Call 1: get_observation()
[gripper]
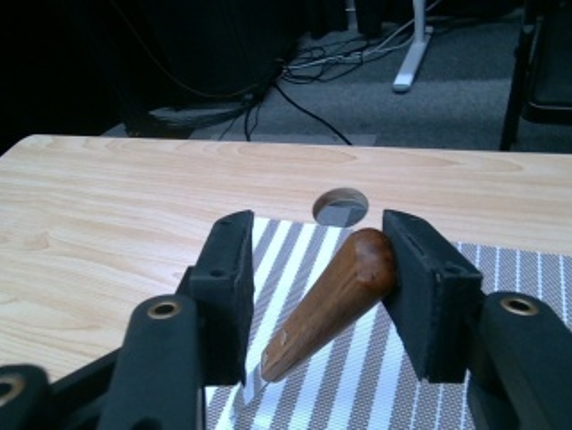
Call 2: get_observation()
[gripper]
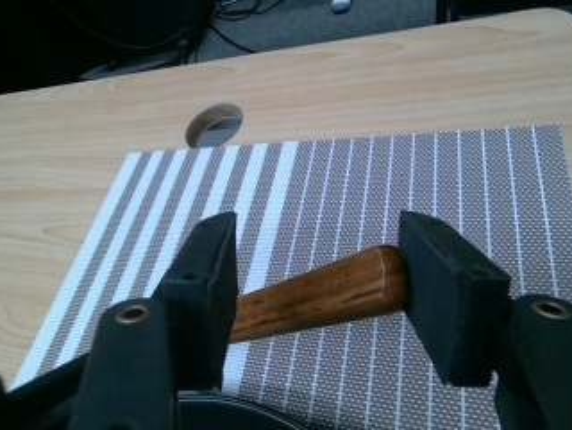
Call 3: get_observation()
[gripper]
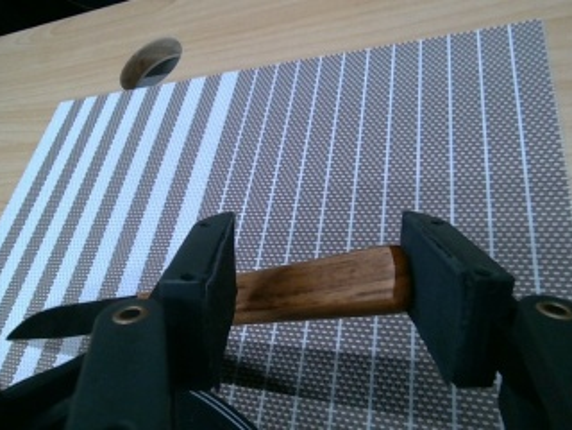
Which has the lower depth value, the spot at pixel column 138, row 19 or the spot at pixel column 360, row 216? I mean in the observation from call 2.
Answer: the spot at pixel column 360, row 216
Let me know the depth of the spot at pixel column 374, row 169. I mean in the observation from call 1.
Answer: 368 mm
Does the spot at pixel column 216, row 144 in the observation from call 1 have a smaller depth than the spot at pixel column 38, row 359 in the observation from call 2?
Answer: no
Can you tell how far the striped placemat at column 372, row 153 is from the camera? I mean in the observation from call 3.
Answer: 171 mm
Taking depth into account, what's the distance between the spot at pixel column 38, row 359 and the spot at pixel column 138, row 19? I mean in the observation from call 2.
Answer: 1533 mm
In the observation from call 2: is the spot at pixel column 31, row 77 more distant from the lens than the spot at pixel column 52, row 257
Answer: yes
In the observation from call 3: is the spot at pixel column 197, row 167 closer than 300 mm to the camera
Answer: yes
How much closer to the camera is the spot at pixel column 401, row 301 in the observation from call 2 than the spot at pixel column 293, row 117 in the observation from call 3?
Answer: 107 mm
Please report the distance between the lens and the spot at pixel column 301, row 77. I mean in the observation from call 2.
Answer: 304 mm
